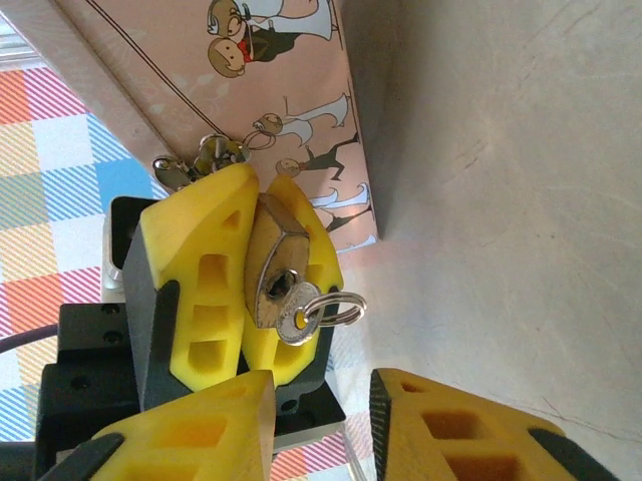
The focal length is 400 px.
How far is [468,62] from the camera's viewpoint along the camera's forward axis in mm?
121

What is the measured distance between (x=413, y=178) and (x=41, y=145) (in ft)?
2.334

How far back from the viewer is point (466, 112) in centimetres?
12.8

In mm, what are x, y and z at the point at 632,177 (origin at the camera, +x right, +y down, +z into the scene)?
(61, -12, 76)

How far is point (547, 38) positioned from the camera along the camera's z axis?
0.090 meters

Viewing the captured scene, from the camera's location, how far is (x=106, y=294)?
0.567ft

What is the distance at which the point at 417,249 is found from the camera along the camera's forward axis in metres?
0.192

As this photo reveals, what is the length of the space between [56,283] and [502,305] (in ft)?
2.386

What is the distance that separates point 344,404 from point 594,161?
56.1 cm

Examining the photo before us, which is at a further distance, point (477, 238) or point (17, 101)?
point (17, 101)

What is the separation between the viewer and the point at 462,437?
0.239 ft

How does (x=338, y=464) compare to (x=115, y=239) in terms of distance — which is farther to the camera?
(x=338, y=464)

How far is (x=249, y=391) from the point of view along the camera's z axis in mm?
79

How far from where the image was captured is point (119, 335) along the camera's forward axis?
0.143m

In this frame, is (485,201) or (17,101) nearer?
(485,201)

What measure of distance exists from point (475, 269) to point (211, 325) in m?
0.093

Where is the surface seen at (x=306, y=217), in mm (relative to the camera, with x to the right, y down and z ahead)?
(-3, -7, 114)

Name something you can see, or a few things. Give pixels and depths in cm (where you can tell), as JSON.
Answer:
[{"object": "padlock", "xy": [269, 256], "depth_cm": 10.0}, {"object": "tin", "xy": [291, 90]}, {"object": "key", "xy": [297, 323], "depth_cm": 11.2}]
